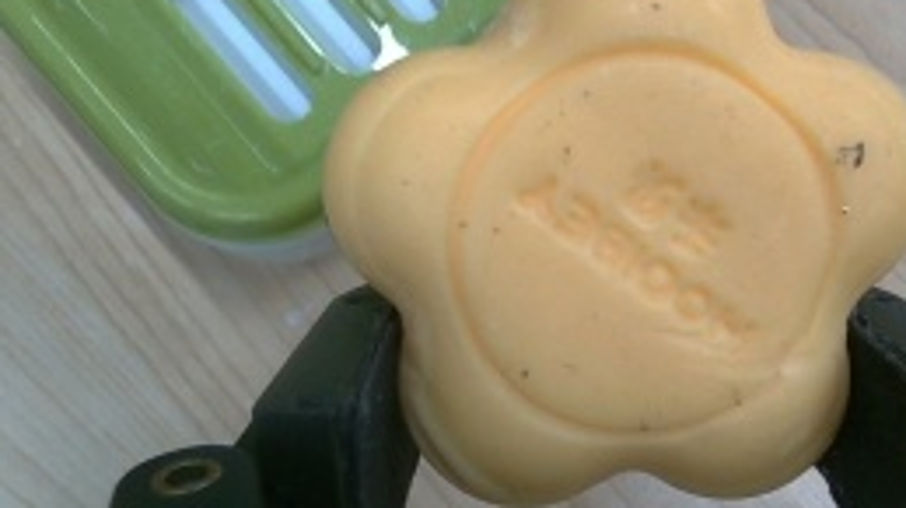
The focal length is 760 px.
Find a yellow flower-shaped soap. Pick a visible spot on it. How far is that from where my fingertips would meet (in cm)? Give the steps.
Where the fingertips would meet: at (629, 355), depth ≈ 11.2 cm
Yellow flower-shaped soap: at (627, 180), depth ≈ 6.6 cm
Ahead = object depth - fingertip depth = 6.6 - 11.2 = -4.6 cm
Right of the fingertips ≈ -0.4 cm
Down from the fingertips ≈ -1.8 cm
Straight-line distance = sqrt(ahead^2 + right^2 + down^2) = sqrt((-4.6)^2 + (-0.4)^2 + (-1.8)^2) = 5.0 cm
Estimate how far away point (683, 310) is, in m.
0.067
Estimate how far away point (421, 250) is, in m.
0.069
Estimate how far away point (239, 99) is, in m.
0.149
